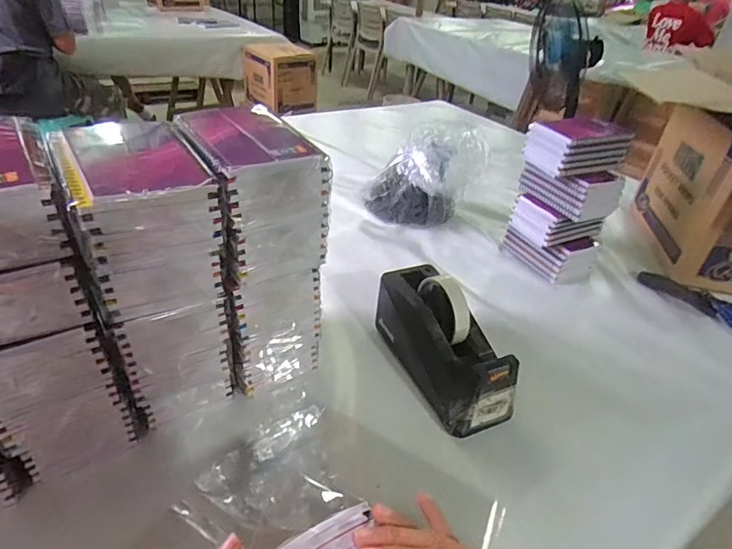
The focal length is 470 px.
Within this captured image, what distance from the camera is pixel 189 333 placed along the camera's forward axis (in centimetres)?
41.3

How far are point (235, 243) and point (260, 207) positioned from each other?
38 mm

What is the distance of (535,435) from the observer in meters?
0.52

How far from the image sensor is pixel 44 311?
337 millimetres

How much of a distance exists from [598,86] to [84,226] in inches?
91.32

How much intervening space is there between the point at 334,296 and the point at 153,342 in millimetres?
315

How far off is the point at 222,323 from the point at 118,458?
0.568 ft

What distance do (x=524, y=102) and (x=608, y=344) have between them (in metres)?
2.04

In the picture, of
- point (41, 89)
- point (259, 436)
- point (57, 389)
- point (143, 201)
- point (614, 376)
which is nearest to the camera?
point (143, 201)

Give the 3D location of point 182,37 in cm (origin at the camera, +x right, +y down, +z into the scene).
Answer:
(-88.3, -114.1, 224.7)

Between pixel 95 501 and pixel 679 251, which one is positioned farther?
pixel 679 251

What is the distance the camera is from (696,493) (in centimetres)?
52.5

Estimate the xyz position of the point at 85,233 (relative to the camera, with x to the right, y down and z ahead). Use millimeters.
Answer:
(-185, -27, 307)

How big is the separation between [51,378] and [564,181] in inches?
26.41

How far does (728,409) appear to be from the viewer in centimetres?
59.6

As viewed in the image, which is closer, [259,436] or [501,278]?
[259,436]

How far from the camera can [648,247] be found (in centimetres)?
86.2

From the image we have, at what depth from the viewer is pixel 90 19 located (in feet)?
6.39

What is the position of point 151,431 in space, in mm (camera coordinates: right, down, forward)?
(-219, 161, 477)

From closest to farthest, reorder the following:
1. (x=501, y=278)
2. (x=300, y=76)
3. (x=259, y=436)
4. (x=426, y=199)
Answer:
(x=259, y=436) → (x=501, y=278) → (x=426, y=199) → (x=300, y=76)

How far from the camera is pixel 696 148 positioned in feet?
2.52

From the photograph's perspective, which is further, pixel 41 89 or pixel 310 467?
pixel 41 89

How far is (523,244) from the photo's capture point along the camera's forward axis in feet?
2.55
